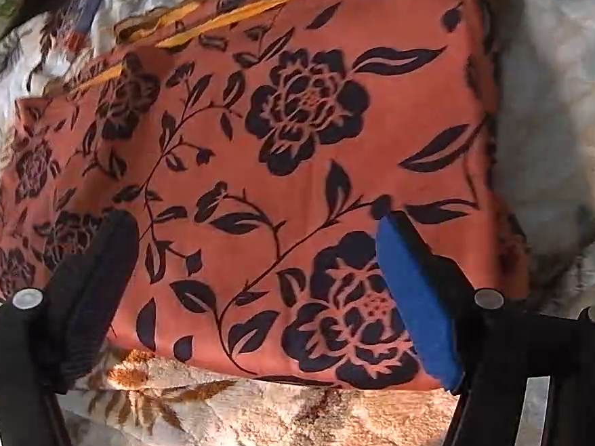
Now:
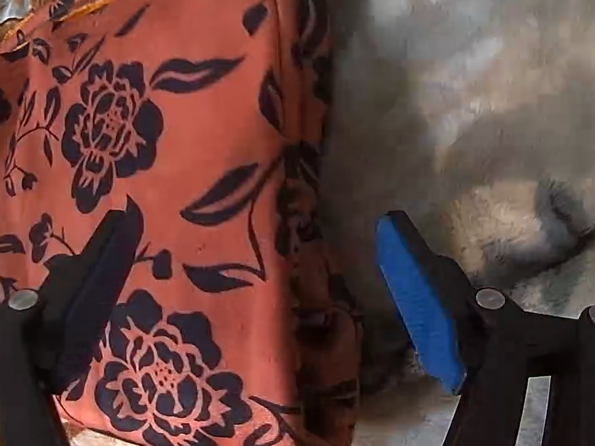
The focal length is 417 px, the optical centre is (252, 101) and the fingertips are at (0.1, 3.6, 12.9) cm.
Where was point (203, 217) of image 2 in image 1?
[421, 166]
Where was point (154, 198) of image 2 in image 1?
[362, 158]
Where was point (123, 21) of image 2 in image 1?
[312, 17]
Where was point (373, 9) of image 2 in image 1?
[530, 21]
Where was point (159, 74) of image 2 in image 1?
[363, 60]
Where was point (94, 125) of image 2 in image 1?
[287, 103]
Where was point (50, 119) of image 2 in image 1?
[232, 99]
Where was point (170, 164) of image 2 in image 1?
[380, 130]
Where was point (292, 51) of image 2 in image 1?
[482, 45]
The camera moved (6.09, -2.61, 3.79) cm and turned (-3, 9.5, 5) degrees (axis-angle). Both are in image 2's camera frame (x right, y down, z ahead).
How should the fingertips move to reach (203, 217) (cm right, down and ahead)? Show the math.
In image 1: (421, 166)
Lens distortion: too large to triangulate
Depth by eye ≈ 13.5 cm
Right of the camera = (x − centre x) × depth ÷ focal length = (203 − 252) × 13.5 ÷ 417 = -1.6 cm
Down from the camera = (y − centre y) × depth ÷ focal length = (217 − 101) × 13.5 ÷ 417 = 3.8 cm
Offset = (right, down, depth) − fingertips = (-1.6, 3.8, 13.5) − (0.1, 3.6, 12.9) = (-1.7, 0.2, 0.6) cm
Would closing now pinch that exact spot? maybe
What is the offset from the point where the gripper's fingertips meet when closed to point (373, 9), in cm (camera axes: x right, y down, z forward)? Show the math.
In image 1: (530, 21)
Lens distortion: too large to triangulate
Depth by eye ≈ 16.3 cm
Right of the camera ≈ 5.0 cm
Down from the camera ≈ -3.8 cm
Offset = (right, down, depth) − fingertips = (5.0, -3.8, 16.3) − (0.1, 3.6, 12.9) = (4.9, -7.4, 3.4) cm
Would closing now pinch that exact spot? no
